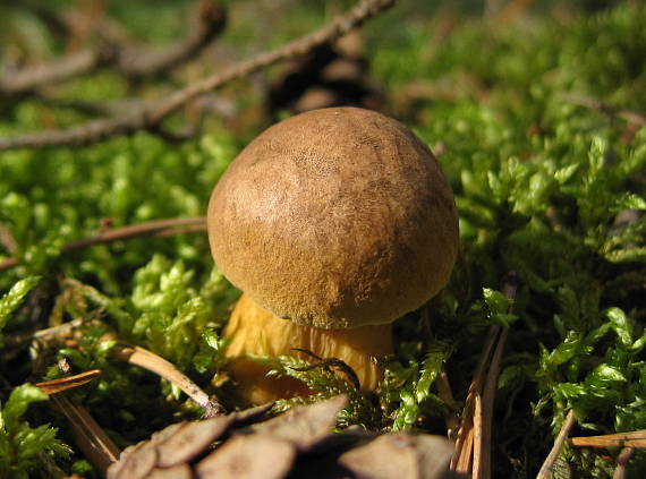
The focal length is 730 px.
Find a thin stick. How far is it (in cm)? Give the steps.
Pixel: (168, 375)
Opposite edges: (117, 343), (223, 411)
Size in the image = sqrt((223 - 117)^2 + (411 - 343)^2) = 126 px
True size ≈ 1.6 cm
Depth = focal length * true size / size in the image = 730 * 1.6 / 126 = 9.3 cm
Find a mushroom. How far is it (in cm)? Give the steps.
Pixel: (330, 241)
Opposite edges: (255, 402), (384, 117)
Size in the image = sqrt((384 - 255)^2 + (402 - 117)^2) = 313 px
True size ≈ 3.5 cm
Depth = focal length * true size / size in the image = 730 * 3.5 / 313 = 8.2 cm
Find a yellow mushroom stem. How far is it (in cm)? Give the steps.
Pixel: (289, 338)
Opposite edges: (227, 349), (390, 352)
Size in the image = sqrt((390 - 227)^2 + (352 - 349)^2) = 163 px
True size ≈ 2.1 cm
Depth = focal length * true size / size in the image = 730 * 2.1 / 163 = 9.4 cm
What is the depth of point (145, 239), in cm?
11.8
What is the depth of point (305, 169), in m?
0.081
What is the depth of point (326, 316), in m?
0.081
